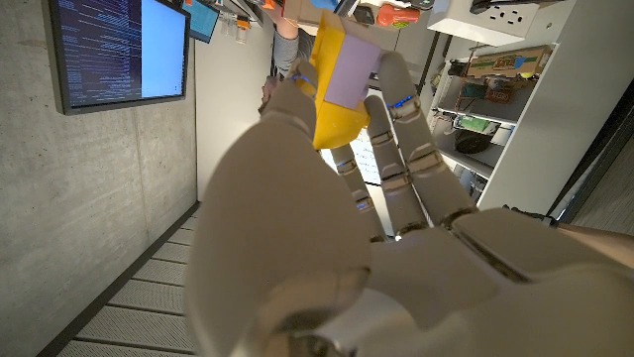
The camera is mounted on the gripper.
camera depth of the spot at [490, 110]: 175 cm
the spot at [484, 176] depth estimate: 139 cm
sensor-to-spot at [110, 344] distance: 118 cm
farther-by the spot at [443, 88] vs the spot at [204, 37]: 32 cm
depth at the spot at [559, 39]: 98 cm
